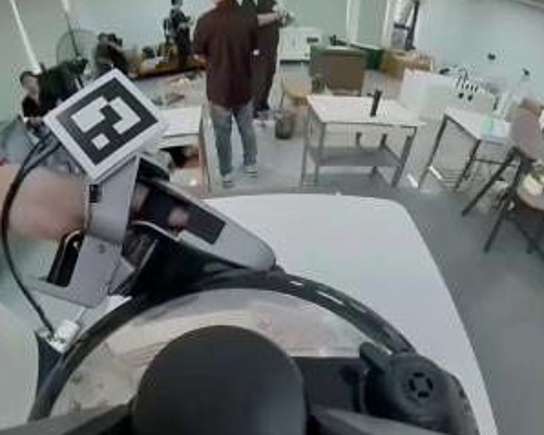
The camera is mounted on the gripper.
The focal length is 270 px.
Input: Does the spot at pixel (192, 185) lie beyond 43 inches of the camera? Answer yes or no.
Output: yes
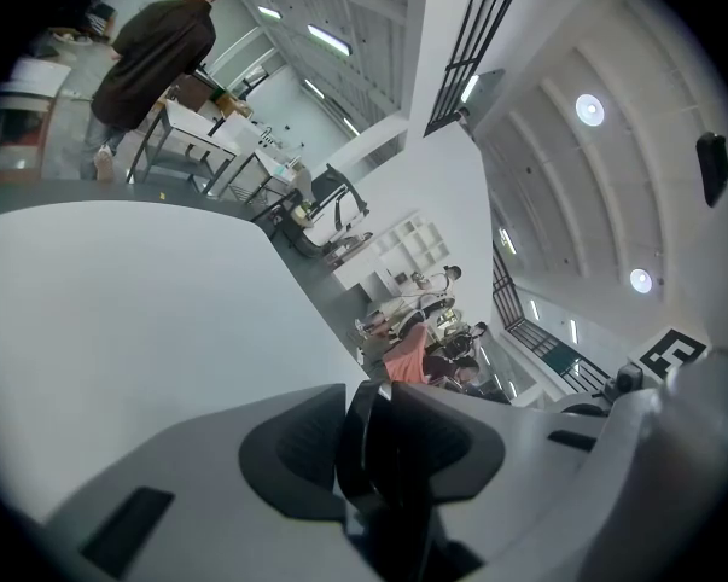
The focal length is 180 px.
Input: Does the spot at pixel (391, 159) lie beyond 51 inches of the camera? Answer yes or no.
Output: yes
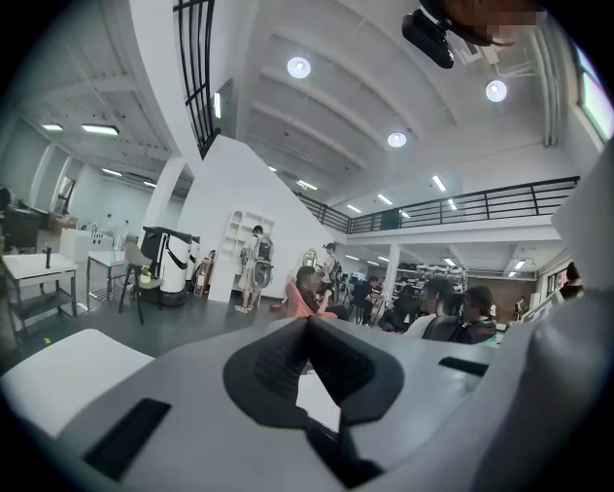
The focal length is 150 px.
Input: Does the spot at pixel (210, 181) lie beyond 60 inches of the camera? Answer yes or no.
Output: yes
